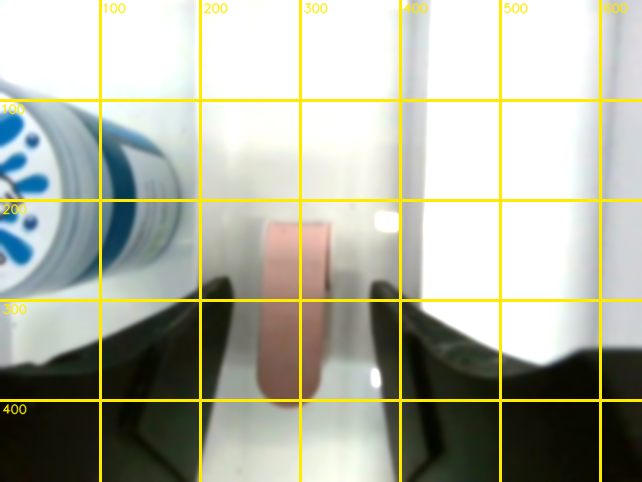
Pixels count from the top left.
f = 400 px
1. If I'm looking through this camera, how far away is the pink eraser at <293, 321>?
Close to 13 cm.
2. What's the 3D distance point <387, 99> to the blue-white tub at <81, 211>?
About 12 cm, straight-line.
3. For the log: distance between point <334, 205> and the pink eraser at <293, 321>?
Roughly 6 cm in a straight line.
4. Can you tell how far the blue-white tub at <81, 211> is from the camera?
Approximately 11 cm.
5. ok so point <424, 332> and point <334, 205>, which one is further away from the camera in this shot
Point <334, 205>.
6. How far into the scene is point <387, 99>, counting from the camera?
I'd estimate 16 cm.
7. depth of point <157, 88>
Estimated at 17 cm.
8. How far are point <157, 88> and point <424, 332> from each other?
About 15 cm.
